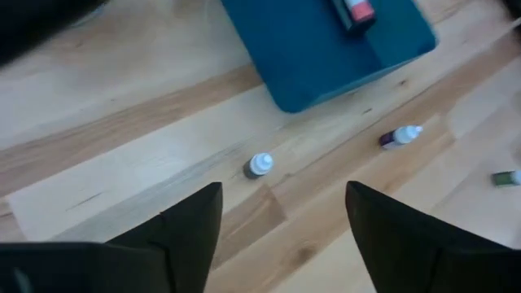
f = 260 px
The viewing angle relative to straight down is 23°.
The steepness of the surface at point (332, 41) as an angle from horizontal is 1°.
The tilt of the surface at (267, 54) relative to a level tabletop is 85°.
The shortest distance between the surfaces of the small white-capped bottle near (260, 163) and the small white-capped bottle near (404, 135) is 15.3 cm.
